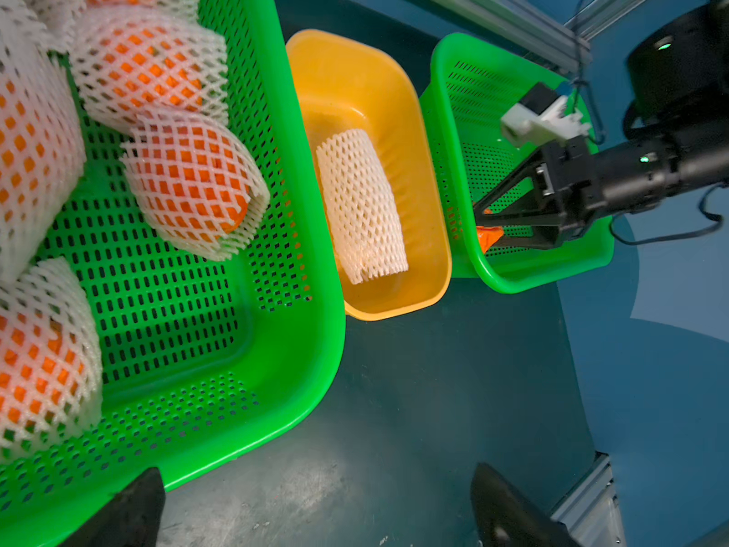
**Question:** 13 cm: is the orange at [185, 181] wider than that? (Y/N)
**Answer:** N.

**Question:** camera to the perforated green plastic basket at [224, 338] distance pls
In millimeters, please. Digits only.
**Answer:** 257

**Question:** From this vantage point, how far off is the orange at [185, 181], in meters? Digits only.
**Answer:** 0.188

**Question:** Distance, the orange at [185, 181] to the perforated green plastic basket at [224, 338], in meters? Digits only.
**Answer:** 0.122

